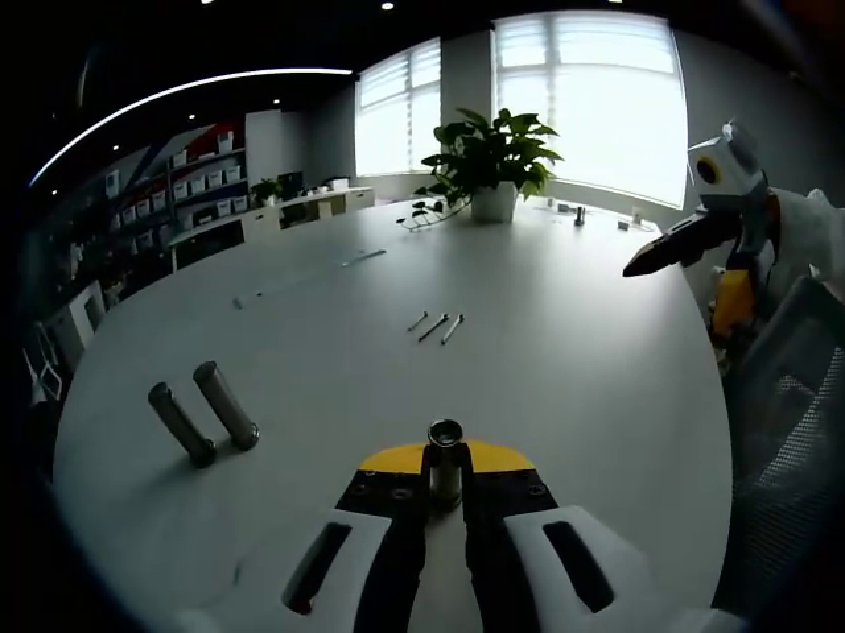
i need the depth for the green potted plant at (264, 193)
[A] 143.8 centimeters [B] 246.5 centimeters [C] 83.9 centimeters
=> [B]
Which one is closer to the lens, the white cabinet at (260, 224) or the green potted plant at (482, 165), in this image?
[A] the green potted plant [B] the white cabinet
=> [A]
